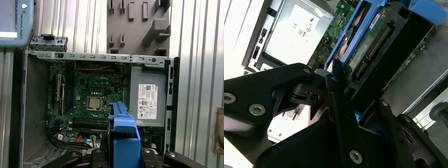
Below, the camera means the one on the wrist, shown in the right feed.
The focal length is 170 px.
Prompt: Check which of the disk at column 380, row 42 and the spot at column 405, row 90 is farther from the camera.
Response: The spot at column 405, row 90.

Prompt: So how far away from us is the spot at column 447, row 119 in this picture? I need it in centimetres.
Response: 53.2 centimetres.

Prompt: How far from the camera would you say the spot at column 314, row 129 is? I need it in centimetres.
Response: 7.8 centimetres.

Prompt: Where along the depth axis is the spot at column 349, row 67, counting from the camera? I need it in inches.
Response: 5.4 inches.

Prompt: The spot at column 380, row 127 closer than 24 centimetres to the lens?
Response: Yes.

